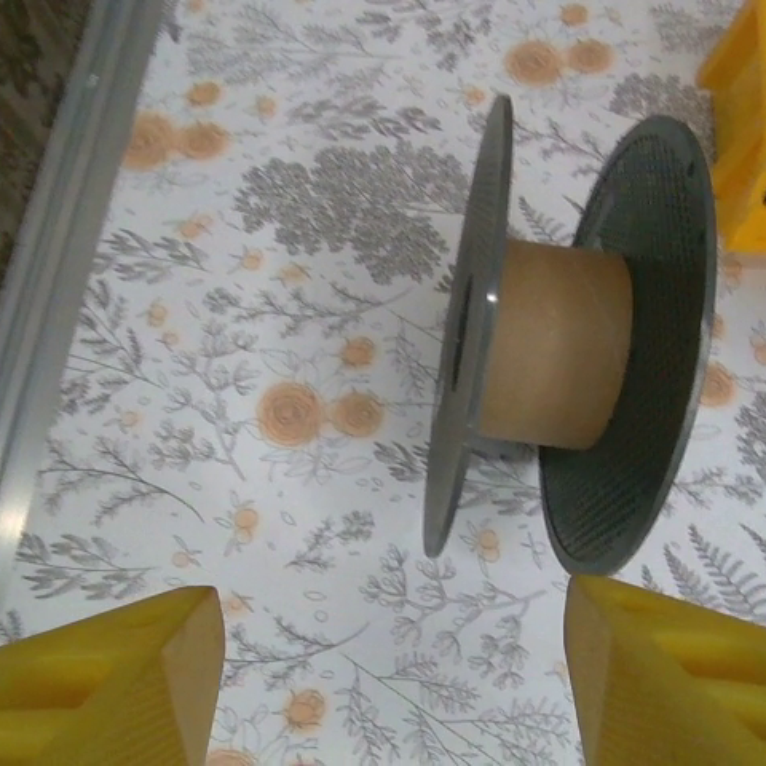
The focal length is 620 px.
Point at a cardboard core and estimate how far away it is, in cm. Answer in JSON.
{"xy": [560, 334], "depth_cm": 23.3}
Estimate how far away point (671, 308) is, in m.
0.21
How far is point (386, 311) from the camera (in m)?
0.39
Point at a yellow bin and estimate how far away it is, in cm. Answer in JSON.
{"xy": [746, 71], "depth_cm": 38.1}
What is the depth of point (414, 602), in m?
0.35
